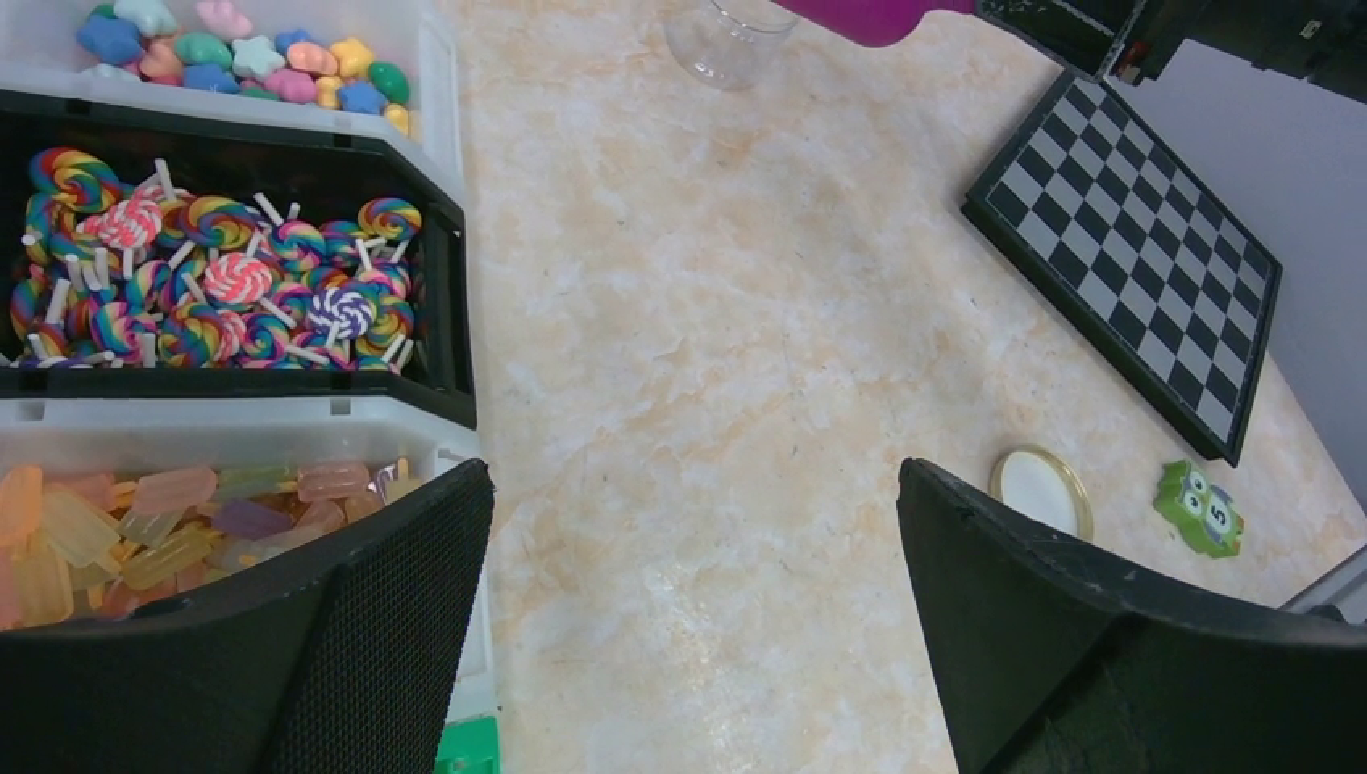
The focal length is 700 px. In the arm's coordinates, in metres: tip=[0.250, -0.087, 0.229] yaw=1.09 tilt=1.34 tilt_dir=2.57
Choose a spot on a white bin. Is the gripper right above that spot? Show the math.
White bin: at (36, 76)
Going straight down, the gripper lands at: (526, 611)
Offset right in the picture ≈ -0.213 m
Offset up in the picture ≈ 0.165 m
Picture right, in the arm's axes = (cos(yaw), sin(yaw)) = (cos(1.09), sin(1.09)) = (0.462, 0.887)
Picture up, in the arm's axes = (-sin(yaw), cos(yaw)) = (-0.887, 0.462)
Move = offset right · picture right + offset up · picture up = -0.213 · (0.462, 0.887) + 0.165 · (-0.887, 0.462) = (-0.245, -0.113) m
New position = tip + move = (0.250, -0.087) + (-0.245, -0.113) = (0.005, -0.200) m
Length of the move = √((-0.245)² + (-0.113)²) = 0.270 m
Lined up (within 0.02 m)? 0.270 ≥ 0.02, so no
